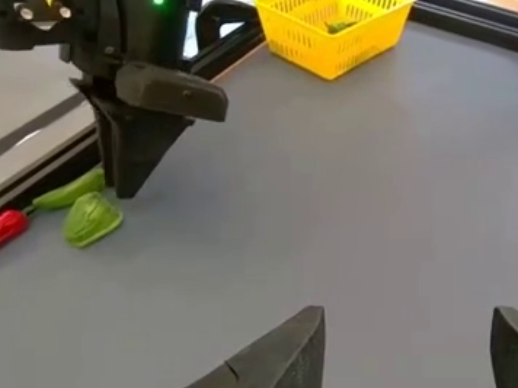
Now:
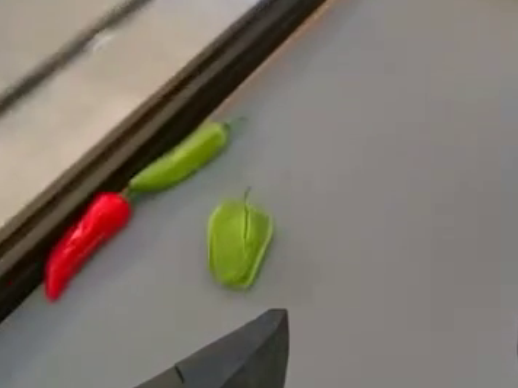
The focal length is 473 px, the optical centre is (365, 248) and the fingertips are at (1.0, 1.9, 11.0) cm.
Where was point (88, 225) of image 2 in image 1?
out of view
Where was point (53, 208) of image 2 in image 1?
out of view
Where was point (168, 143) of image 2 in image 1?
[62, 181]
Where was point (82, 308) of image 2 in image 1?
out of view
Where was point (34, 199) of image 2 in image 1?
out of view
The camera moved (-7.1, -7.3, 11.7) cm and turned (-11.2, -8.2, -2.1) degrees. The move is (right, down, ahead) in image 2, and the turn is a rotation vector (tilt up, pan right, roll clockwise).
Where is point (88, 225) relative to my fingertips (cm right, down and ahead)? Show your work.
In image 1: out of view, so can't triangulate
Estimated depth ≈ 21.2 cm
Right of the camera ≈ -12.6 cm
Down from the camera ≈ -1.0 cm
From the fingertips = (right, down, depth) - fingertips = (-12.6, -1.0, 21.2) - (1.0, 1.9, 11.0) = (-13.6, -2.9, 10.2) cm
Would the fingertips close on that exact spot? no
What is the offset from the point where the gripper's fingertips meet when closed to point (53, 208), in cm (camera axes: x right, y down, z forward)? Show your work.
In image 1: out of view, so can't triangulate
Estimated depth ≈ 21.3 cm
Right of the camera ≈ -14.2 cm
Down from the camera ≈ -1.8 cm
From the fingertips = (right, down, depth) - fingertips = (-14.2, -1.8, 21.3) - (1.0, 1.9, 11.0) = (-15.2, -3.7, 10.3) cm
Would the fingertips close on that exact spot? no
